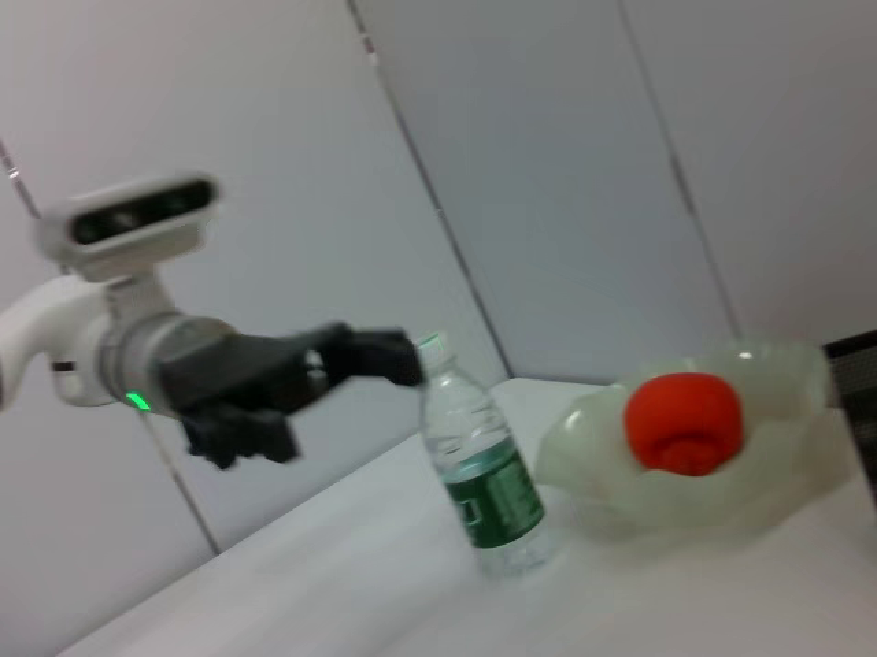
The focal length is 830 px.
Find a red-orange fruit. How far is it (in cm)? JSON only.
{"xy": [684, 423], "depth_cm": 60.2}
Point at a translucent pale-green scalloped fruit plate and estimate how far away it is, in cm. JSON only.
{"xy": [781, 467], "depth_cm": 53.5}
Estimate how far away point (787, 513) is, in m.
0.521
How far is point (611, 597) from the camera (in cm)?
51.7
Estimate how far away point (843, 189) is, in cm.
53.7
